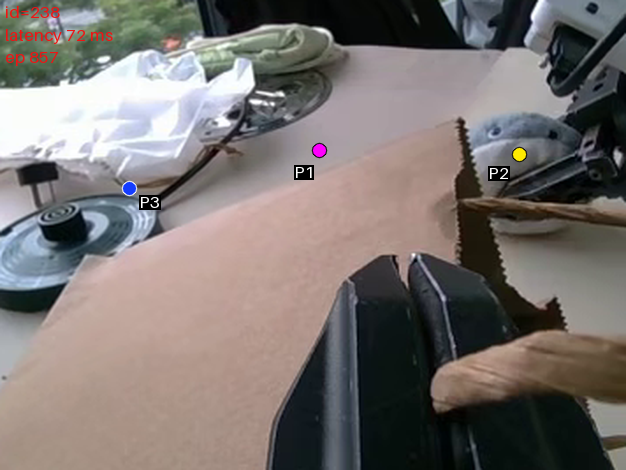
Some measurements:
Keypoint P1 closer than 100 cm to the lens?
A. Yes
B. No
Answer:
A.
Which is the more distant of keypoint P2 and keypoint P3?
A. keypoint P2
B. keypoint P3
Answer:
B.
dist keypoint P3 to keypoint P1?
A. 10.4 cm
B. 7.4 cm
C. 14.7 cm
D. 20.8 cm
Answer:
C.
